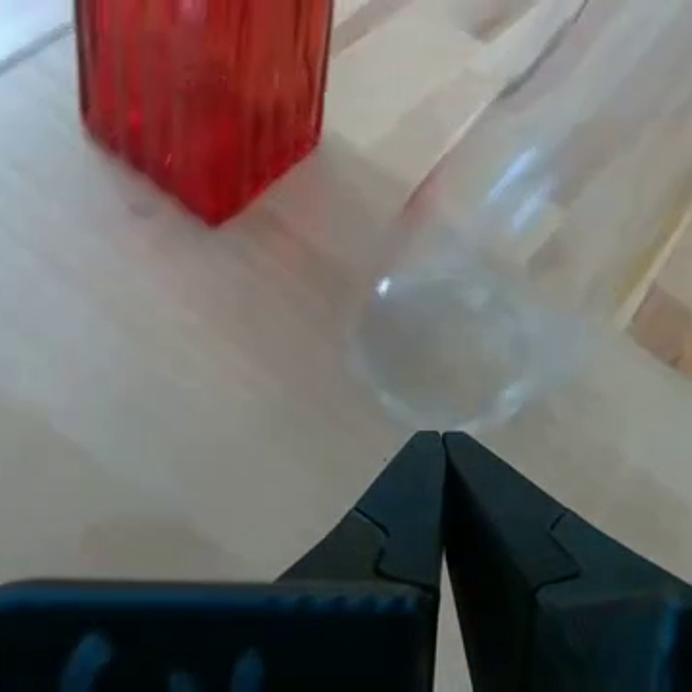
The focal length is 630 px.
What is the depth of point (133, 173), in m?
0.181
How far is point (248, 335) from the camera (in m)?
0.169
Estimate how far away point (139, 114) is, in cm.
16.3
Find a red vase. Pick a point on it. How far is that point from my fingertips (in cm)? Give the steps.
Where the fingertips would meet: pixel (447, 460), depth ≈ 11.0 cm
Red vase: pixel (200, 68), depth ≈ 14.4 cm
Ahead = object depth - fingertip depth = 14.4 - 11.0 = 3.4 cm
Right of the fingertips ≈ -5.4 cm
Down from the fingertips ≈ -8.5 cm
Straight-line distance = √(ahead² + right² + down²) = √(3.4² + (-5.4)² + (-8.5)²) = 10.6 cm
